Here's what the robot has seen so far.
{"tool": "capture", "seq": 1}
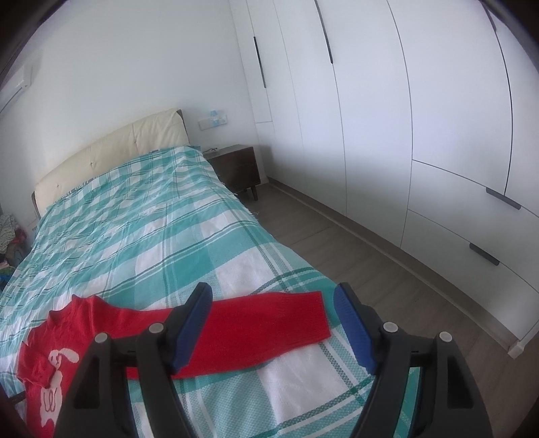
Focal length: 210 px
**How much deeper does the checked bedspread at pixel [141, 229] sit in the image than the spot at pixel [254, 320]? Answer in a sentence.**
It's 12.3 inches farther away.

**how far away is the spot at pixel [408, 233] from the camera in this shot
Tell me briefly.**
30.9 inches from the camera.

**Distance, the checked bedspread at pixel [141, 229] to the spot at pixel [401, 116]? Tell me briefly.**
Straight line: 38.6 inches.

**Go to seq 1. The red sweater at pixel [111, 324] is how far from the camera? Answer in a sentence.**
That's 10.2 inches.

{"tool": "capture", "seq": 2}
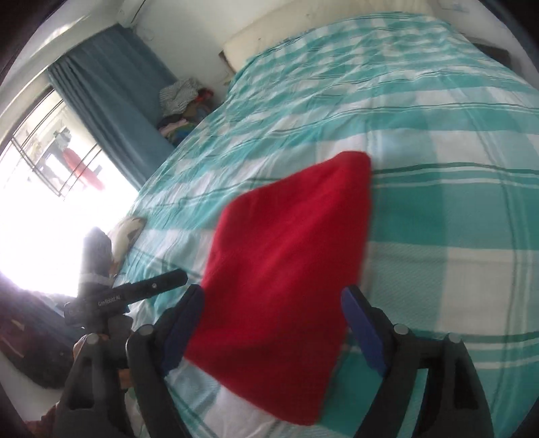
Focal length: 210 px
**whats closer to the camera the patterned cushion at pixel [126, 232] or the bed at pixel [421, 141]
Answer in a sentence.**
The bed sits closer.

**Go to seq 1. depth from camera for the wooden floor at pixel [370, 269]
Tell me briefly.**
Roughly 36.4 inches from the viewpoint.

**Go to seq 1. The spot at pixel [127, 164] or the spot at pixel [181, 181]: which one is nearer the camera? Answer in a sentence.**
Pretty sure it's the spot at pixel [181, 181].

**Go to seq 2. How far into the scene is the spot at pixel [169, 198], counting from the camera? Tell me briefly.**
Looks like 23.1 inches.

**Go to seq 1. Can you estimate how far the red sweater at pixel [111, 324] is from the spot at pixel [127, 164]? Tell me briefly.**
53.4 inches

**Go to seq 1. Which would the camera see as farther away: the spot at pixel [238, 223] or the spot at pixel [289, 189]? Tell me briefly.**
Farther: the spot at pixel [289, 189]

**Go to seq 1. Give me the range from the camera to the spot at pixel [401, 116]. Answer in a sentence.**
It's about 22.9 inches away.

